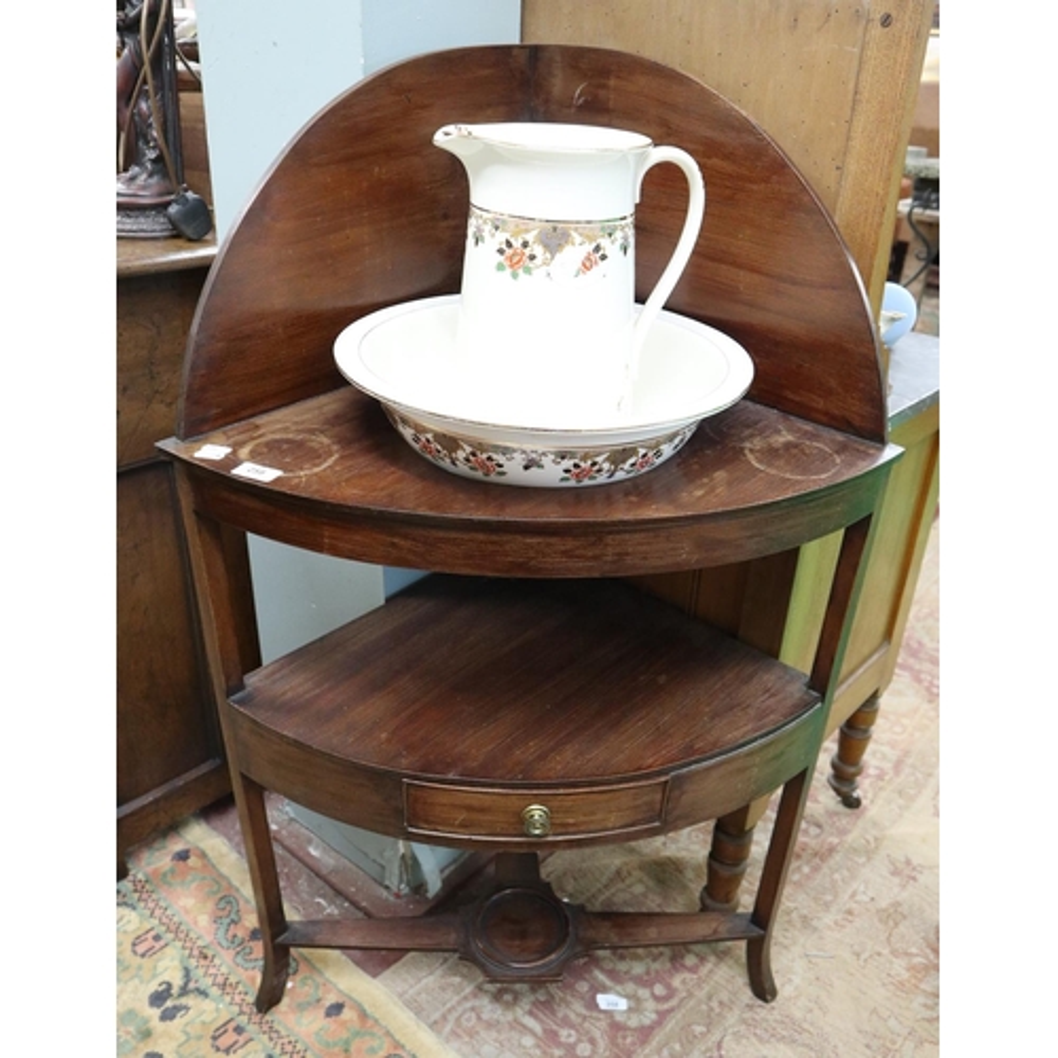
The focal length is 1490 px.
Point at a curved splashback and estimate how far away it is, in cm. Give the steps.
Location: (413, 235)
Edge pixels: (229, 235), (838, 235)
Span in the image = 838 - 229 = 609 px
True span ≈ 60.4 cm
Depth = focal length * true span / span in the image = 1490 * 60.4 / 609 = 147.8 cm
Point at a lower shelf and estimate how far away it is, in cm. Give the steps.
Location: (521, 716)
Edge pixels: (225, 720), (817, 712)
Span in the image = sqrt((817 - 225)^2 + (720 - 712)^2) = 592 px
True span ≈ 61.0 cm
Depth = focal length * true span / span in the image = 1490 * 61.0 / 592 = 153.5 cm
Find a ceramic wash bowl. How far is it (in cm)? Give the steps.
Location: (525, 434)
Edge pixels: (343, 375), (741, 396)
Span in the image = sqrt((741 - 343)^2 + (396 - 375)^2) = 399 px
True span ≈ 36.2 cm
Depth = focal length * true span / span in the image = 1490 * 36.2 / 399 = 135.2 cm
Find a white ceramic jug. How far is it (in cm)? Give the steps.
Location: (557, 267)
Edge pixels: (546, 426), (568, 125)
Span in the image = sqrt((568 - 546)^2 + (426 - 125)^2) = 302 px
True span ≈ 27.2 cm
Depth = focal length * true span / span in the image = 1490 * 27.2 / 302 = 134.2 cm
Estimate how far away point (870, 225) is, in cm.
147.5
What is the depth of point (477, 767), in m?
1.454
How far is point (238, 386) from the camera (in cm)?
142.1
